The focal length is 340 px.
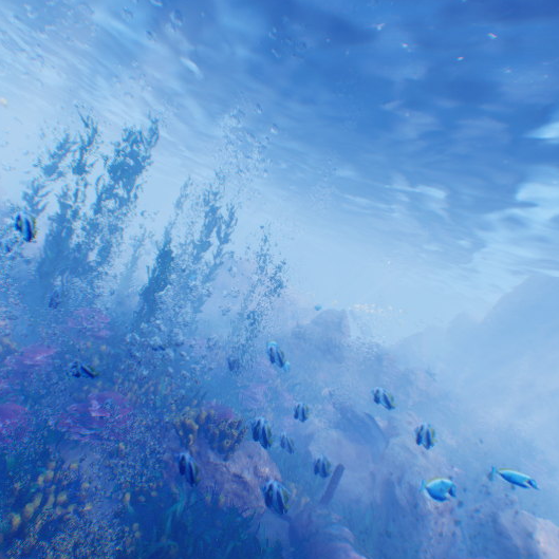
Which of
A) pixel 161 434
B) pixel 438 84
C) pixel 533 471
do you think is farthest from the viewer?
pixel 533 471

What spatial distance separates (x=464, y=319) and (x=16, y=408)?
117 feet

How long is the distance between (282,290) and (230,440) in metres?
21.8

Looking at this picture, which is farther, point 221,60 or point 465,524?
point 221,60

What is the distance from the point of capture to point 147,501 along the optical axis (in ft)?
21.5

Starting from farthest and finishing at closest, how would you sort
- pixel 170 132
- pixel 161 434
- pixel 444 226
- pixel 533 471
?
1. pixel 170 132
2. pixel 444 226
3. pixel 533 471
4. pixel 161 434

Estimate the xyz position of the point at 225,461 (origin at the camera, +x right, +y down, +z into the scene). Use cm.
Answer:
(-126, 422, 759)

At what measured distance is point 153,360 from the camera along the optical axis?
430 inches

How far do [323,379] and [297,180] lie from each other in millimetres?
16060

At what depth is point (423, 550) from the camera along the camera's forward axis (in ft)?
28.5

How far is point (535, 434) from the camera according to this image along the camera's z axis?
23.2m

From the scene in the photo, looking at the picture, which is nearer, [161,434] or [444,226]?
[161,434]

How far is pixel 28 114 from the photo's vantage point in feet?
159

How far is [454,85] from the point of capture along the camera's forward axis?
10.7 metres

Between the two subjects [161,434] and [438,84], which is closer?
[161,434]

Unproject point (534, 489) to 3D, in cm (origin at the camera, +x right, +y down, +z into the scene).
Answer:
(1150, 958, 1548)

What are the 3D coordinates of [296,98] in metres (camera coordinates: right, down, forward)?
(0.68, -7.78, 15.07)

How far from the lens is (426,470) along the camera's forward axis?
9.92m

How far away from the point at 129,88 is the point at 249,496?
23928 mm

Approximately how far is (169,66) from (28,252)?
11718mm

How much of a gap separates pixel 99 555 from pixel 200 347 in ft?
37.8

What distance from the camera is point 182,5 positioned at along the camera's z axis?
38.9ft

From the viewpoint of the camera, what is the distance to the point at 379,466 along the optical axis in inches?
418
